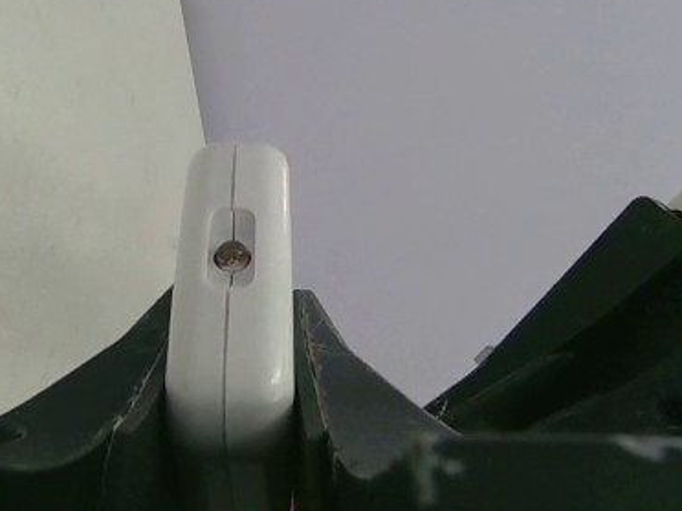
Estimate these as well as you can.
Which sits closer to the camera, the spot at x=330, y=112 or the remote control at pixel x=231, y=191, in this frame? remote control at pixel x=231, y=191
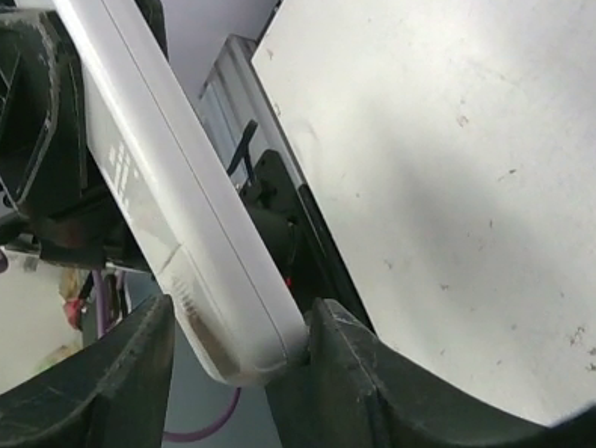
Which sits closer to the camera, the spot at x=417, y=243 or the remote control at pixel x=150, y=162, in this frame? remote control at pixel x=150, y=162
